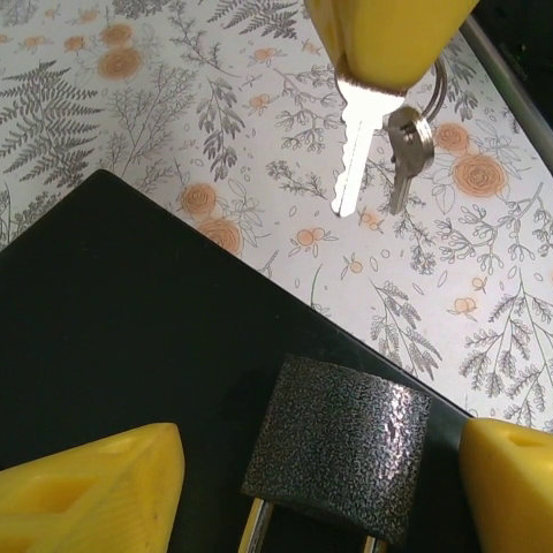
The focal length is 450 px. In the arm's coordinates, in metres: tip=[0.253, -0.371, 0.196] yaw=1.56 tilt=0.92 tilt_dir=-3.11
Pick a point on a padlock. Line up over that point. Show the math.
Padlock: pixel (340, 455)
Spot straight below the gripper: (323, 441)
Gap right in the image ~ 0.004 m
Gap up in the image ~ -0.004 m
Image right, in the arm's axes = (cos(yaw), sin(yaw)) = (cos(1.56), sin(1.56)) = (0.011, 1.000)
Image up, in the arm's axes = (-sin(yaw), cos(yaw)) = (-1.000, 0.011)
Move = gap right * image right + gap up * image up = 0.004 * (0.011, 1.000) + (-0.004) * (-1.000, 0.011) = (0.004, 0.004) m
Goal = tip + move = (0.253, -0.371) + (0.004, 0.004) = (0.257, -0.367) m
Distance to move = sqrt(0.004**2 + 0.004**2) = 0.006 m
Already lined up (within 0.02 m)? 0.006 < 0.02, so yes
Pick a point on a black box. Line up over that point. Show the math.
Black box: pixel (116, 324)
Spot straight below the gripper: (323, 441)
Gap right in the image ~ -0.054 m
Gap up in the image ~ 0.031 m
Image right, in the arm's axes = (cos(yaw), sin(yaw)) = (cos(1.56), sin(1.56)) = (0.011, 1.000)
Image up, in the arm's axes = (-sin(yaw), cos(yaw)) = (-1.000, 0.011)
Move = gap right * image right + gap up * image up = -0.054 * (0.011, 1.000) + 0.031 * (-1.000, 0.011) = (-0.032, -0.054) m
Goal = tip + move = (0.253, -0.371) + (-0.032, -0.054) = (0.221, -0.425) m
Distance to move = sqrt((-0.032)**2 + (-0.054)**2) = 0.063 m
Already lined up (within 0.02 m)? 0.063 >= 0.02, so no
